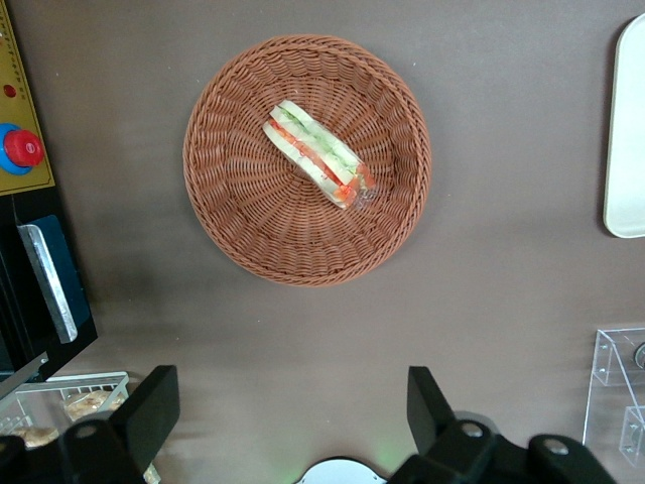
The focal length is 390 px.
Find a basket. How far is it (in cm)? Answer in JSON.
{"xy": [258, 207], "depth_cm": 52.0}
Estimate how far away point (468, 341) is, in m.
0.58
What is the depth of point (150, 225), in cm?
55.1
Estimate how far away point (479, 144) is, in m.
0.49
